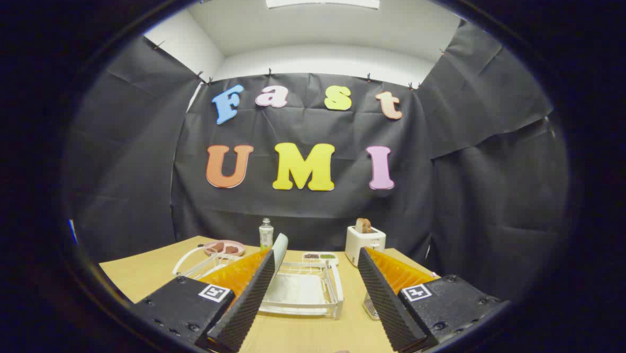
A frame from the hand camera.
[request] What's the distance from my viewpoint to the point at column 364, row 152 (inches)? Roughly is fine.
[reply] 40 inches
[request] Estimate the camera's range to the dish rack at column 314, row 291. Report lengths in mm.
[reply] 380 millimetres
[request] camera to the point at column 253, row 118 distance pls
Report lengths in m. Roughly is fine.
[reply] 1.04 metres
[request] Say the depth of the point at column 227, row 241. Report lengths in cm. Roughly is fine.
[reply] 78 centimetres
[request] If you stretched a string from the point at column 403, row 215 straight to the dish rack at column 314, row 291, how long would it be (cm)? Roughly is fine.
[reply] 78 centimetres
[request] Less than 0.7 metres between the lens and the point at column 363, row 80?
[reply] nope
